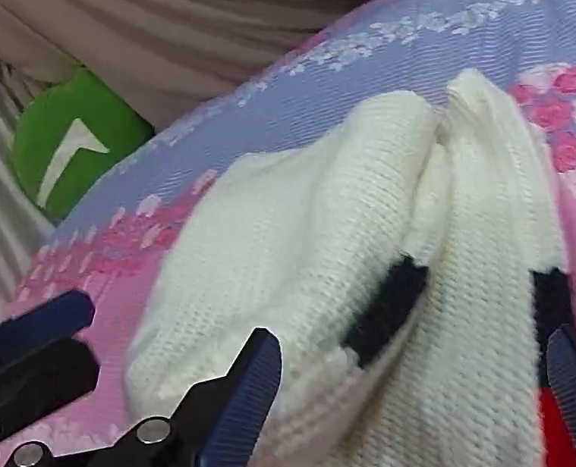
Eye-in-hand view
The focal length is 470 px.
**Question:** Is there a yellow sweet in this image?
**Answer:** no

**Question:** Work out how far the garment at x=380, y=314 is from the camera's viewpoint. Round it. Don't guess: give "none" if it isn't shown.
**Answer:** The camera is 16 cm from the garment at x=380, y=314.

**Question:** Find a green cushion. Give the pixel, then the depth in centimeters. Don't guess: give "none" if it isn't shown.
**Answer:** x=70, y=148, 86 cm

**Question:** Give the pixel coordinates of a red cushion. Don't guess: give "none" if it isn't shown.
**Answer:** none

